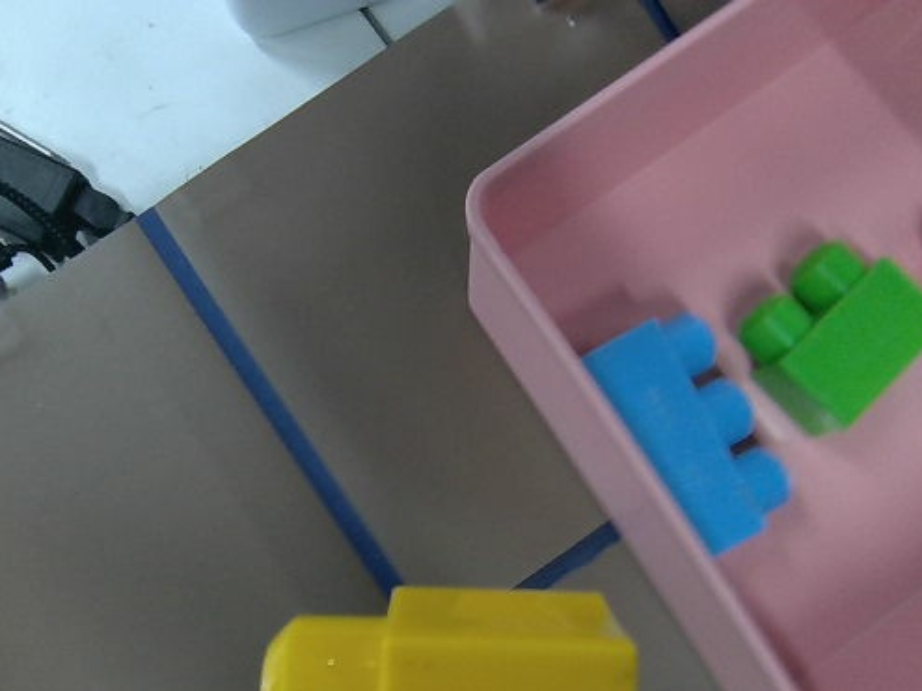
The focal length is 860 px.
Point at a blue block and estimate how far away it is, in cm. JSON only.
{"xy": [690, 427], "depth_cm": 35.7}
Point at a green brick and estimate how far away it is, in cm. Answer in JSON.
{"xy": [842, 362], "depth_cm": 35.7}
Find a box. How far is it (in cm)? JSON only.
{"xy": [796, 125], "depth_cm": 37.7}
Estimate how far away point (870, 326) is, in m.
0.357
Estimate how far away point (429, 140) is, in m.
0.393
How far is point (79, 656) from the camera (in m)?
0.382
